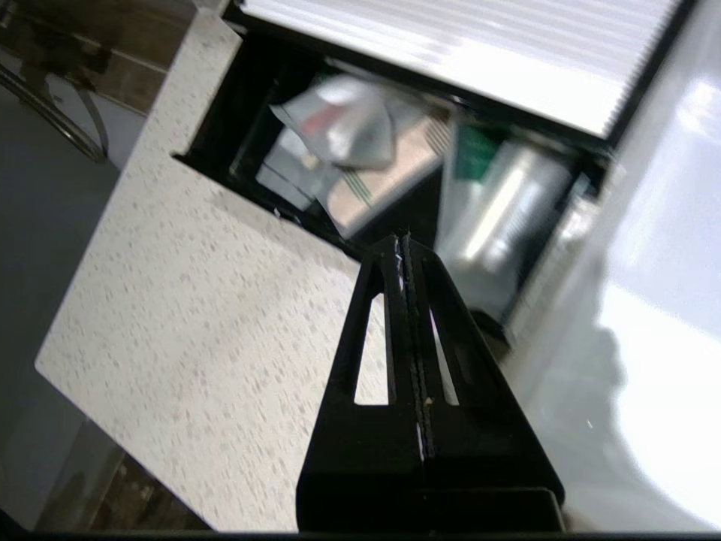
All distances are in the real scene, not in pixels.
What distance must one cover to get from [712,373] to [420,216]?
16.6 centimetres

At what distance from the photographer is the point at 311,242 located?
304 millimetres

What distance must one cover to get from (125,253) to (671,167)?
365 millimetres

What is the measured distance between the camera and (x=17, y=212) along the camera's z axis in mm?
933

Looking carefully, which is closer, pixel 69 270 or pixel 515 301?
pixel 515 301

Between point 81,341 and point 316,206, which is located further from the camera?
point 81,341

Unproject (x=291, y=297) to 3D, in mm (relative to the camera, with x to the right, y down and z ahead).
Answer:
(-44, 16, 304)

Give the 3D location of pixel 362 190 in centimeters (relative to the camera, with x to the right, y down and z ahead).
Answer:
(0.1, -4.5, 27.2)

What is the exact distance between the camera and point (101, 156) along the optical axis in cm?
71.3

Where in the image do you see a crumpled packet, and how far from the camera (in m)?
(347, 135), 0.251 m

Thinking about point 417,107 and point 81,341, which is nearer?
point 417,107

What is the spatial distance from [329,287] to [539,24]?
17.5 centimetres

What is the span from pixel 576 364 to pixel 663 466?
6.2 cm

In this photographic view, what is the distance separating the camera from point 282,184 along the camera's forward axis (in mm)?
289

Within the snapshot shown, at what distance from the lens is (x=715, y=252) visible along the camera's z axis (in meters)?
0.250

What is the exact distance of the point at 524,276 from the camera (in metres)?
0.229

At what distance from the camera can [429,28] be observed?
218 millimetres

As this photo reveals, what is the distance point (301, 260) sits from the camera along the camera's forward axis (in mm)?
304
